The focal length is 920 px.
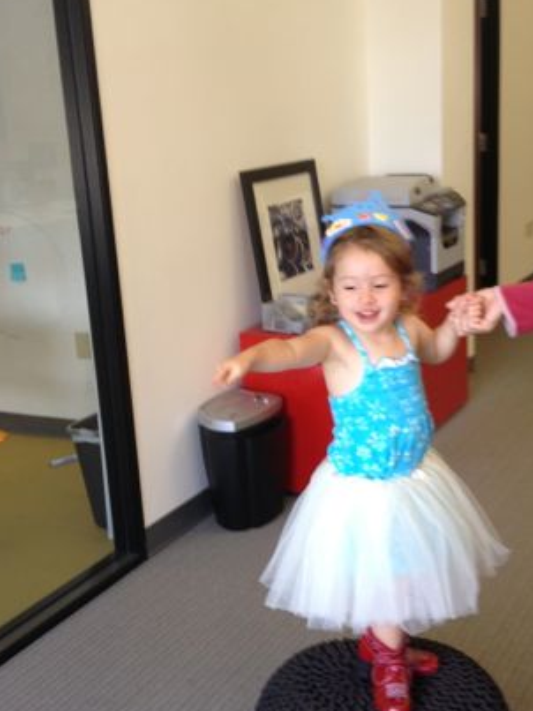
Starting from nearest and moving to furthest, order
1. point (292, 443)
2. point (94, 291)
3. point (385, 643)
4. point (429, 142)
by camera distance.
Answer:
point (385, 643), point (94, 291), point (292, 443), point (429, 142)

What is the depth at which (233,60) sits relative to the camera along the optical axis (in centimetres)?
351

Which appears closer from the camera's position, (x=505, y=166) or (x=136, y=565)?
(x=136, y=565)

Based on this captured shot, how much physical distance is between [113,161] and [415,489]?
1.61 metres

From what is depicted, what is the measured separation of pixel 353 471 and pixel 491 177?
4.69 meters

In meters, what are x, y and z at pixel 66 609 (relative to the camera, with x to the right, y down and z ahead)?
(-0.62, 0.79, 2.86)

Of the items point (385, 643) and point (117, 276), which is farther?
point (117, 276)

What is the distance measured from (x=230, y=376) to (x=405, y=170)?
319cm

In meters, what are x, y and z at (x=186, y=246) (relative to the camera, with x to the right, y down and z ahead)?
(-0.29, -0.39, 3.33)

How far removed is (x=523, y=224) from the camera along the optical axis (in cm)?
680

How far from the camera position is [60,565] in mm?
3145

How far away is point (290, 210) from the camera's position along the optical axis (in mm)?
3846

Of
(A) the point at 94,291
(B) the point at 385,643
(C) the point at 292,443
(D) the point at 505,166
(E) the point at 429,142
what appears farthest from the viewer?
(D) the point at 505,166

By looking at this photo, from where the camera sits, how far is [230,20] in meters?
3.48

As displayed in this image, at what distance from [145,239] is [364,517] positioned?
161 centimetres

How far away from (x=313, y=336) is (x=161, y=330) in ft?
4.81

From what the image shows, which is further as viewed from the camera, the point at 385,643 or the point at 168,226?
the point at 168,226

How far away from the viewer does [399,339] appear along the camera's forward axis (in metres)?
1.90

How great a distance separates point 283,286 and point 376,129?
4.33ft

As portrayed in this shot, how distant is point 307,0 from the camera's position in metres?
4.02

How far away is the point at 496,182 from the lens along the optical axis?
6156 mm

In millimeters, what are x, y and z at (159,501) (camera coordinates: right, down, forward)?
(-376, 517, 3251)

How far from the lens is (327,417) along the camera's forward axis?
3.43 metres
